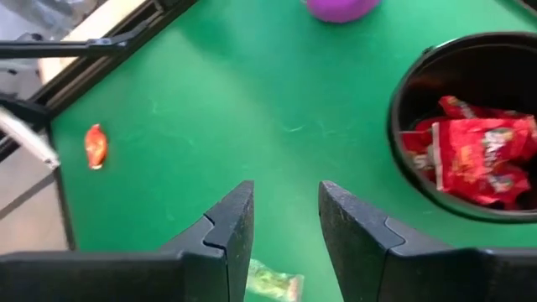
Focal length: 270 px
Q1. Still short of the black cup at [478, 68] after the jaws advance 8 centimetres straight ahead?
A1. yes

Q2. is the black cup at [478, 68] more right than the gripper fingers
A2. yes

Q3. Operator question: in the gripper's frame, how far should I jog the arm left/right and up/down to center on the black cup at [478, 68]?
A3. right 18.3 centimetres, then up 3.8 centimetres

